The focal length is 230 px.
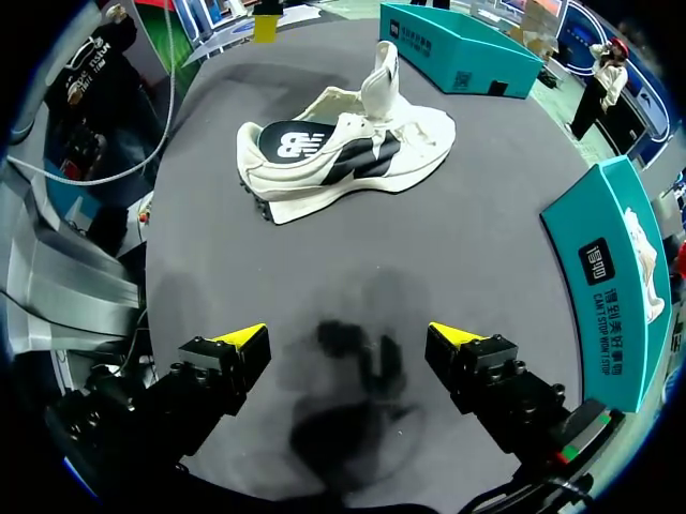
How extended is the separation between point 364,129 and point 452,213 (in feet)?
0.502

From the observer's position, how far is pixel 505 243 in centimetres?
24.9

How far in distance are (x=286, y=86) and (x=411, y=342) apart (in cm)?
52.2

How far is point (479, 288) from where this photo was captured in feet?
0.766

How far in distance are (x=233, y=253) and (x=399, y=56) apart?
23.88 inches

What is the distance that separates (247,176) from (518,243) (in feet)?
1.132

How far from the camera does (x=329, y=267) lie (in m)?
0.253

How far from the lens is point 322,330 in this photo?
22.9cm

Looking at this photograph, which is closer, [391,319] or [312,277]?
[391,319]

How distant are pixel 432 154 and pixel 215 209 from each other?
307 millimetres

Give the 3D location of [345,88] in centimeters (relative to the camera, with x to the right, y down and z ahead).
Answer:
(-0.5, -31.4, 37.2)

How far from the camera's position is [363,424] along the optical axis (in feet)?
0.622

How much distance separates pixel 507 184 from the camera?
0.280 meters

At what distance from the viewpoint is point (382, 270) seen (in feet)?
0.816

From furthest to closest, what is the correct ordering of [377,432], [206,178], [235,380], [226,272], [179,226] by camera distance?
1. [206,178]
2. [179,226]
3. [226,272]
4. [377,432]
5. [235,380]

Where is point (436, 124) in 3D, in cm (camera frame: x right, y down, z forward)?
(11.7, -16.0, 25.1)

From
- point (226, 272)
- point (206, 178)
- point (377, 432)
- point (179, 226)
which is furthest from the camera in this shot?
point (206, 178)

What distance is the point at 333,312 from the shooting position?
0.773 ft

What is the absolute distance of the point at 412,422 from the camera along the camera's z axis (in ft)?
0.612

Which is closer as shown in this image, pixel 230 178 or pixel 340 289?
pixel 340 289

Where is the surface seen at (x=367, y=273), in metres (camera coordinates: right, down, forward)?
(0.021, 0.030, 0.248)

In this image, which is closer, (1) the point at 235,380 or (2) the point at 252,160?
(1) the point at 235,380

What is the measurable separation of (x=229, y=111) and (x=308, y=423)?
1.833 feet
